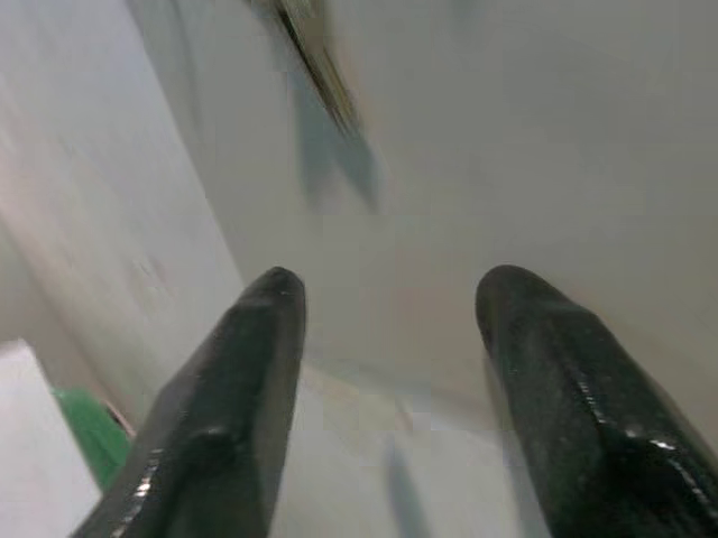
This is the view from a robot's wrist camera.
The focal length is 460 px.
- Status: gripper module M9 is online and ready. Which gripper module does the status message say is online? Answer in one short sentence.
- The module that is online is M9.
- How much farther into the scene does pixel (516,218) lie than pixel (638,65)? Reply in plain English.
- by 2.2 cm
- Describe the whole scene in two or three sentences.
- Two dark, shiny gripper fingers reach in from the bottom of the view, spread apart with nothing held between them. Behind them are pale, greyish-white surfaces with some blurry marks and shadows, and a thin brownish object pokes in from the top. Something green and something white are partly visible in the lower left corner.
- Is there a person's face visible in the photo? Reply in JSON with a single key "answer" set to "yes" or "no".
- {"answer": "no"}
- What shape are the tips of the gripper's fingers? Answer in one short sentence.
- The fingertips are rounded.
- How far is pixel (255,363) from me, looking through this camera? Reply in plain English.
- Maybe 6.5 cm.
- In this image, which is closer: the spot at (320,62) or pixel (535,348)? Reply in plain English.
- It's pixel (535,348).
